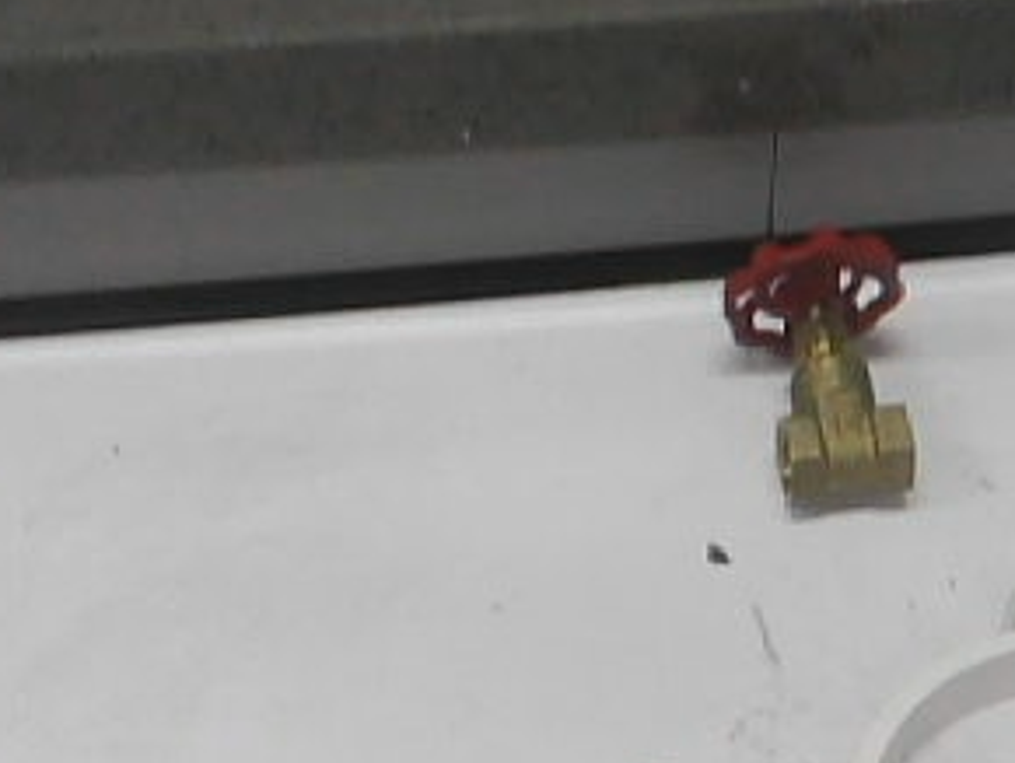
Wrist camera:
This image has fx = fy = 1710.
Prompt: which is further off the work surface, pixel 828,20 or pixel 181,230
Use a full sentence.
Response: Of pixel 828,20 and pixel 181,230, pixel 828,20 is higher.

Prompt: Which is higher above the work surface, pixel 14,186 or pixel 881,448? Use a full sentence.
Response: Of pixel 14,186 and pixel 881,448, pixel 14,186 is higher.

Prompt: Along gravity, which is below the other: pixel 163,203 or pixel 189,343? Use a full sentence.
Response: The one that's lower is pixel 189,343.

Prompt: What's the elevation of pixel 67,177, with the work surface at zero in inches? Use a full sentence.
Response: Relative to the work surface, the height of pixel 67,177 is 2.0 in.

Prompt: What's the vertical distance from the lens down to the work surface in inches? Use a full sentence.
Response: The camera is 13.4 in above the work surface.

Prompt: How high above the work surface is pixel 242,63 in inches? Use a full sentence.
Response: Pixel 242,63 is 3.3 in above the work surface.

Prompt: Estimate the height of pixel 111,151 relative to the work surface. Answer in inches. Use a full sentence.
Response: Relative to the work surface, the height of pixel 111,151 is 2.3 in.

